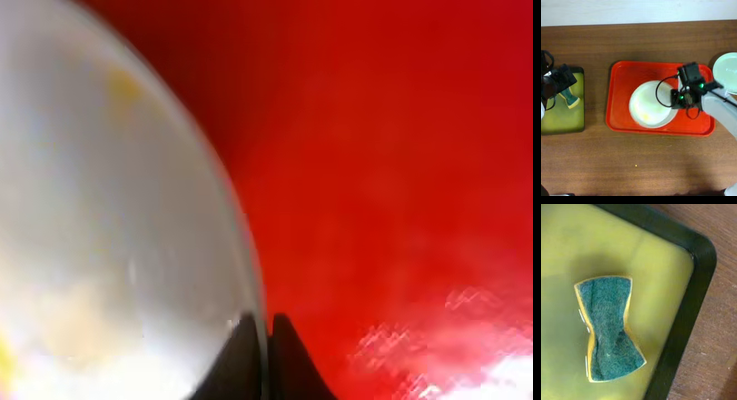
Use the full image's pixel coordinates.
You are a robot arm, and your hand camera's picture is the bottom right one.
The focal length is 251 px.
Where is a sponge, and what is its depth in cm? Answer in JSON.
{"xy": [608, 328], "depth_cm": 22.1}
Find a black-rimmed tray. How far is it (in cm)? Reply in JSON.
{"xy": [698, 272], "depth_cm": 25.7}
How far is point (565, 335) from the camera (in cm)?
23.8
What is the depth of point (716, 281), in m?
0.284
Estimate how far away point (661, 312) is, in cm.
26.1
